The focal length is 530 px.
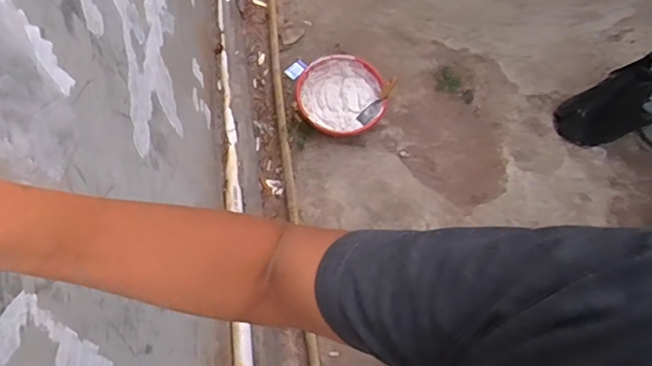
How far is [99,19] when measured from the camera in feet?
2.32

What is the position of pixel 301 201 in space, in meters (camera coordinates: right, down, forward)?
(-0.069, 0.052, 1.515)

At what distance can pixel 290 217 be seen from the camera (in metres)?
1.51

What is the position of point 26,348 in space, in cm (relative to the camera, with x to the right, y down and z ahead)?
(-25.4, 14.0, 45.1)

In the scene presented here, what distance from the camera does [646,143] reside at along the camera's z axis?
1.60 metres

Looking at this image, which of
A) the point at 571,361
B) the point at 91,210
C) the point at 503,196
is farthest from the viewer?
the point at 503,196

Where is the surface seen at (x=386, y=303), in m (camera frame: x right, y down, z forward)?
(0.033, 0.066, 0.292)

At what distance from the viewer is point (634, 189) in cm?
159.6

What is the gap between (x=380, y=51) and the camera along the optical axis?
1721 millimetres

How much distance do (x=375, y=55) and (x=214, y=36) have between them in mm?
510

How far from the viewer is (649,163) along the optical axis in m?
1.61

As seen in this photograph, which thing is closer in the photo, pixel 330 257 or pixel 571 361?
pixel 571 361

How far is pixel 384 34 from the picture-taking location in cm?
174.2

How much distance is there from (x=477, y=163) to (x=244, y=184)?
691 millimetres

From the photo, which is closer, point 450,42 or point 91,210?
point 91,210

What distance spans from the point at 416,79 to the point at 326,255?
1395 millimetres

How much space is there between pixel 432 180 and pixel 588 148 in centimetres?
50.3

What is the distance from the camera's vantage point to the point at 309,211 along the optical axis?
1.51 m

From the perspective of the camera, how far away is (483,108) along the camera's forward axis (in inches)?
64.33

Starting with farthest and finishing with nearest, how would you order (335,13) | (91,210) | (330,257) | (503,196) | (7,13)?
(335,13) > (503,196) > (7,13) > (330,257) > (91,210)

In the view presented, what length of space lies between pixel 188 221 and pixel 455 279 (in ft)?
0.54

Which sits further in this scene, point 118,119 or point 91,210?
point 118,119

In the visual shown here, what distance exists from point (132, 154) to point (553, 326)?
0.68 metres
